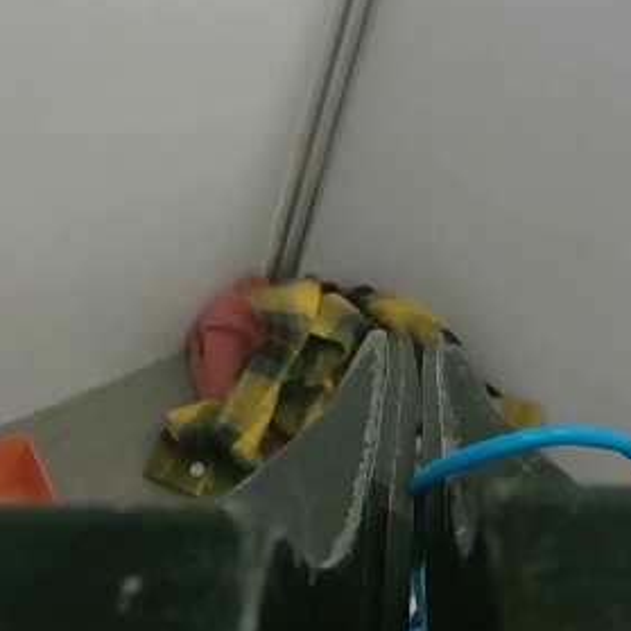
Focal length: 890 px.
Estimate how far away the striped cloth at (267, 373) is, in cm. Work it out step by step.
Actual size ≈ 27.9 cm
Edge pixels: (154, 450), (385, 294)
Size in pixels = √((385 − 154)² + (450 − 294)²) = 279 px
Distance from the camera = focal length × actual size ÷ size in pixels = 890 × 27.9 ÷ 279 = 89.0 cm
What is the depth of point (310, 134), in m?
0.978
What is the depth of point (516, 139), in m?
0.855
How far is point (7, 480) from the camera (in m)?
0.795
